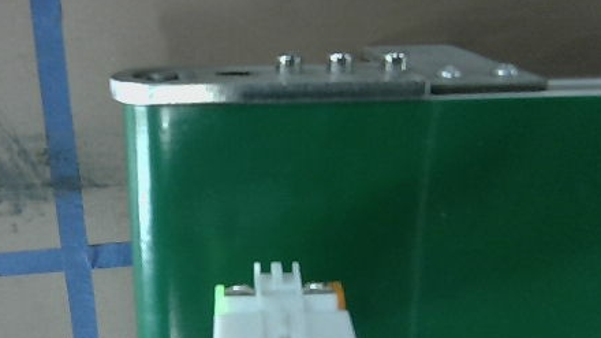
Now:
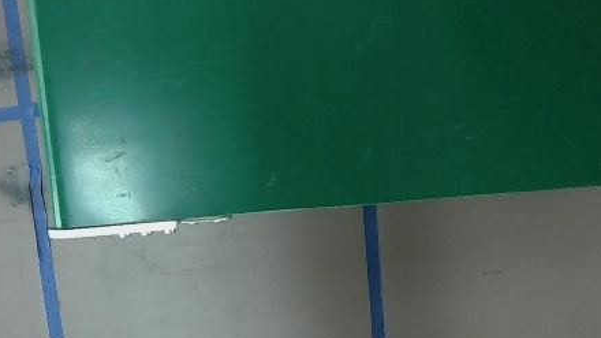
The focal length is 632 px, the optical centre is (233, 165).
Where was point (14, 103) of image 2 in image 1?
[53, 244]
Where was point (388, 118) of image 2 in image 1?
out of view
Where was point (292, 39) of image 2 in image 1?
out of view
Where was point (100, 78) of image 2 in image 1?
hidden
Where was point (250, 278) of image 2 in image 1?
out of view
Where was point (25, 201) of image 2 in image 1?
out of view
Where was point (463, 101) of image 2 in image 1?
out of view
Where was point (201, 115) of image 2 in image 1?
out of view
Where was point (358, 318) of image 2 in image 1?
out of view
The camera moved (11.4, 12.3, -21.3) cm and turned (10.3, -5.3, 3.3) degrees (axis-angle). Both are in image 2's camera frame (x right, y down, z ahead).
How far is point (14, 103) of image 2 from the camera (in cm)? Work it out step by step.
In image 1: (53, 244)
Lens distortion: small
With the camera's turn undone = (53, 244) rotated by (-10.3, 5.3, -3.3) degrees = (117, 369)
Shift in y = 369 - 103 = 266 px
Pixels from centre = 369 - 165 = 204 px
Depth = (focal length * move down - pixels from centre * move ahead) / shift = (632 * 12.3 - 204 * (-21.3)) / 266 = (7773.6 - (-4345.2)) / 266 = 12118.8 / 266 = 45.6 cm
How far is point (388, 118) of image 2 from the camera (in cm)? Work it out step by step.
In image 1: out of view, so can't triangulate
Depth: about 38.8 cm
